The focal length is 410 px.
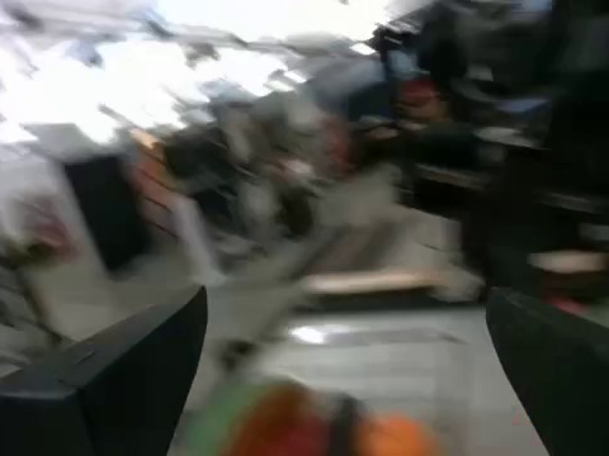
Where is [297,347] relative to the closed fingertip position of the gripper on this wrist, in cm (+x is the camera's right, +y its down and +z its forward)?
(-2.4, 18.3, 58.7)

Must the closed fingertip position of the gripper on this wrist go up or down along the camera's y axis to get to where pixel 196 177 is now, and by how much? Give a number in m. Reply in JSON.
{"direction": "up", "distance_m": 0.501}

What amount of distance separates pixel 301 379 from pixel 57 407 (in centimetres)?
58.4

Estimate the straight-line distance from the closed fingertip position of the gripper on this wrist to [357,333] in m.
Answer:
0.60

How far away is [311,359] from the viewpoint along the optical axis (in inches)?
25.51

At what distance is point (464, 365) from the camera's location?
0.53m

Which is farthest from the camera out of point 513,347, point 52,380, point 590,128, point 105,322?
point 105,322

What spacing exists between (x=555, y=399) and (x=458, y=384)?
0.47 meters

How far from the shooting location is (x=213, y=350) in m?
2.52

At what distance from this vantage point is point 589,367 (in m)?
0.07

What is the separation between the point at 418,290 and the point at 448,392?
30.6 cm

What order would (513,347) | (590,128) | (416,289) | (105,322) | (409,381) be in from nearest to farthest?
1. (513,347)
2. (590,128)
3. (409,381)
4. (416,289)
5. (105,322)

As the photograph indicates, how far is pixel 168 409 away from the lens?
84 millimetres

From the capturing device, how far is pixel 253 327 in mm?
2683

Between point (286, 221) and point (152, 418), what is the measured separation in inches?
163.92

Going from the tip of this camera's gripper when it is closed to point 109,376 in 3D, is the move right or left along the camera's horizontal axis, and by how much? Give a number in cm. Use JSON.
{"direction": "left", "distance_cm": 4.2}

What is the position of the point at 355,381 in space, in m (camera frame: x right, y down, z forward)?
(0.071, 0.211, 0.559)

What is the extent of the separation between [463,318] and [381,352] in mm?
144

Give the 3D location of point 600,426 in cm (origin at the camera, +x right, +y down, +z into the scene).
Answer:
(5.1, 3.4, 6.9)

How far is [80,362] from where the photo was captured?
65mm

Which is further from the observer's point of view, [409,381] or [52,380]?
[409,381]

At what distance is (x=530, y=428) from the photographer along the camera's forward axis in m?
0.41

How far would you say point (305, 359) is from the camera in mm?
653

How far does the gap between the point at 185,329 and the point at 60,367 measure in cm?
3.0

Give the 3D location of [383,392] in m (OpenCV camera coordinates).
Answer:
(0.102, 0.211, 0.522)

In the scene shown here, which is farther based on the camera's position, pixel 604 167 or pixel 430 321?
pixel 430 321

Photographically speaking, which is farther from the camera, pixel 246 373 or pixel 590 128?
pixel 246 373
